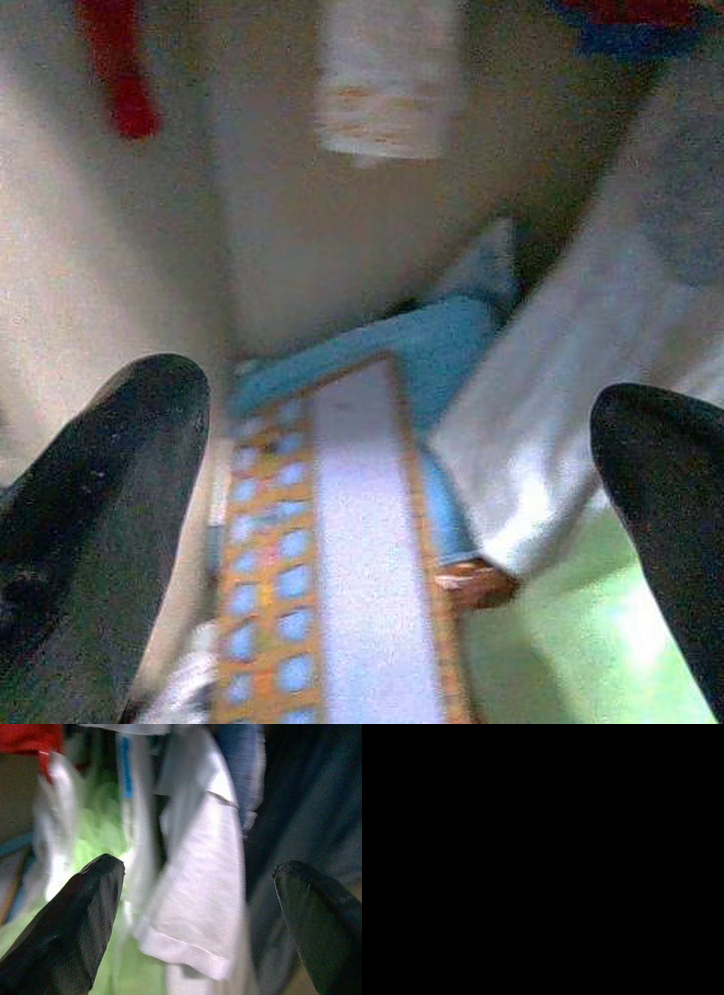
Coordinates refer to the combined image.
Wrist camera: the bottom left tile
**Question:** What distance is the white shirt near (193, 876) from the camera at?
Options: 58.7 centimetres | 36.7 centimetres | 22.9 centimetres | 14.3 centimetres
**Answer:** 22.9 centimetres

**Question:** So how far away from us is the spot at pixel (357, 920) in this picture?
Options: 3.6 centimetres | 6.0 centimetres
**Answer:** 6.0 centimetres

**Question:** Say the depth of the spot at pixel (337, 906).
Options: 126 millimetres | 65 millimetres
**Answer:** 65 millimetres

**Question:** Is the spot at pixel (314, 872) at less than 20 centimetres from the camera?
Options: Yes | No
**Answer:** Yes

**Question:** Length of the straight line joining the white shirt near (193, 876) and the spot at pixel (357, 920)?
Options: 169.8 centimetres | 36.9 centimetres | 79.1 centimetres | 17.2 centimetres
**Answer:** 17.2 centimetres

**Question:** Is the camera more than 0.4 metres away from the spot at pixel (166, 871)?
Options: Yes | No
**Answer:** No

